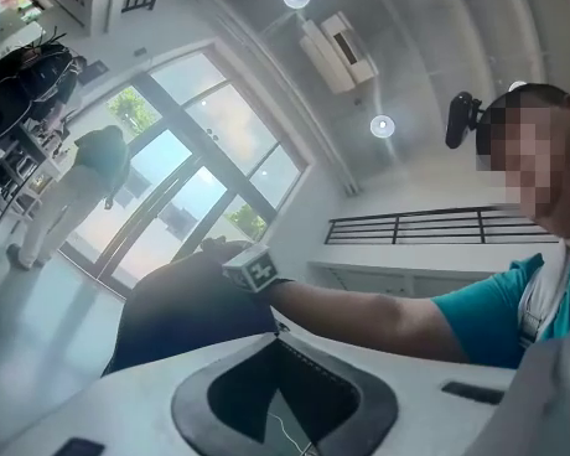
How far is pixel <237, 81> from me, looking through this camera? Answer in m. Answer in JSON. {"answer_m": 3.48}
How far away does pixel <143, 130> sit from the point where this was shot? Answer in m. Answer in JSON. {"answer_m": 2.28}
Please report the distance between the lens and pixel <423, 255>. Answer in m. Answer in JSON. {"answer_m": 2.64}
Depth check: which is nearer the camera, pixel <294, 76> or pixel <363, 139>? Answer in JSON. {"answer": "pixel <294, 76>"}
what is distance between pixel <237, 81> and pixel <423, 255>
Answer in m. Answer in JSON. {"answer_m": 4.95}
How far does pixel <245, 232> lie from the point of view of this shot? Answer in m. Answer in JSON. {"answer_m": 3.48}
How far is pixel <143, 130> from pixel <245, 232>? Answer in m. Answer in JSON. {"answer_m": 2.46}
